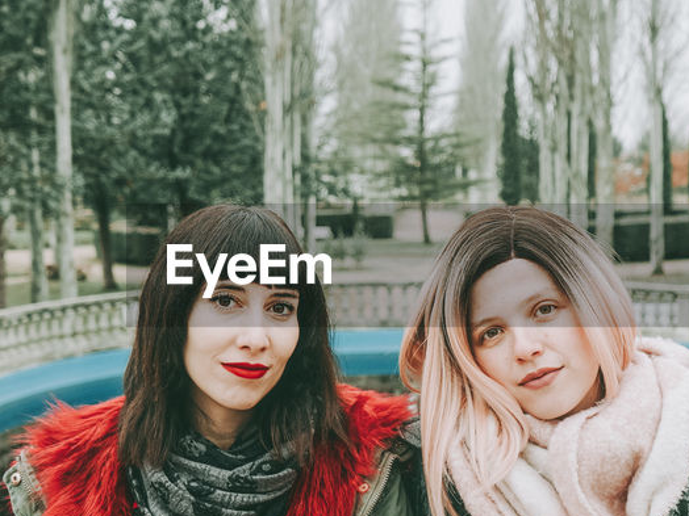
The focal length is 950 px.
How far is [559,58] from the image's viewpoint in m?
15.3

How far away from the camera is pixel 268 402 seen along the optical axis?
1574 mm

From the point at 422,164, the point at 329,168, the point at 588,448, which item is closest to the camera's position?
the point at 588,448

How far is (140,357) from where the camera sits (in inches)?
58.3

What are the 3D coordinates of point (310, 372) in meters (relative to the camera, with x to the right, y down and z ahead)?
(-0.05, 0.19, 1.55)

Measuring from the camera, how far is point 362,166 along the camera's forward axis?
28597 millimetres

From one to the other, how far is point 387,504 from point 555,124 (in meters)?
16.4

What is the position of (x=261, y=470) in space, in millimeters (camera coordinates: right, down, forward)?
(-124, 321, 1426)

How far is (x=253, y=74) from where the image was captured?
18164 mm

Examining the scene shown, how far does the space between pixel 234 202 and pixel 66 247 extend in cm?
1391

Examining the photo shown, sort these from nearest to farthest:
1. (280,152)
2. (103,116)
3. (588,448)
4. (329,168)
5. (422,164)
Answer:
(588,448) → (280,152) → (103,116) → (329,168) → (422,164)

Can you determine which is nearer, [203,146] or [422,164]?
[203,146]

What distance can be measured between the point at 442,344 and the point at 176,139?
17.1 metres

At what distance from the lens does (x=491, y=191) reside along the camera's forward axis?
2980 centimetres

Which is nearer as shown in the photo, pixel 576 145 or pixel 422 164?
pixel 576 145

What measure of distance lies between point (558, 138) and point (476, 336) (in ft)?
50.8

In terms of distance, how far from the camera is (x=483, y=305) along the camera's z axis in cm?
149

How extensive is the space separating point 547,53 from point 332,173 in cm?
755

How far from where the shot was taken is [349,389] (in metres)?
1.63

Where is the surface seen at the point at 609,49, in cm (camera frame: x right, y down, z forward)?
(436, -342, 1537)

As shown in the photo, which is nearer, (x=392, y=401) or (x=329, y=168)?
(x=392, y=401)

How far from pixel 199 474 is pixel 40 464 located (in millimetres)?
264

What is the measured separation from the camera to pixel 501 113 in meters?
30.4
